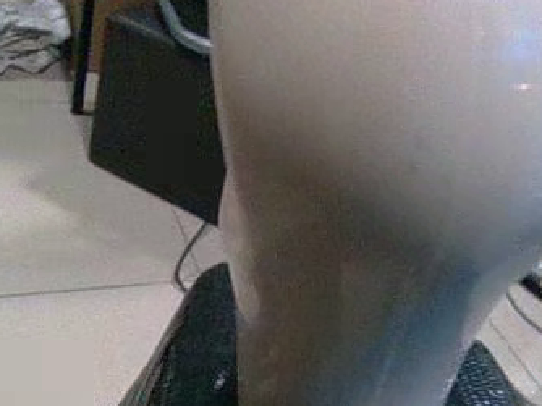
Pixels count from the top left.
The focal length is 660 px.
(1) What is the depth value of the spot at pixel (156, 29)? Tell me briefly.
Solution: Its depth is about 105.1 cm.
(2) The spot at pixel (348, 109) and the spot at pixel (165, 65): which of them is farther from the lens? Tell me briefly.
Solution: Looks like the spot at pixel (165, 65).
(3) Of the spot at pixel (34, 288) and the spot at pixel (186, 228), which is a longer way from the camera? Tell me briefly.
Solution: Probably the spot at pixel (186, 228).
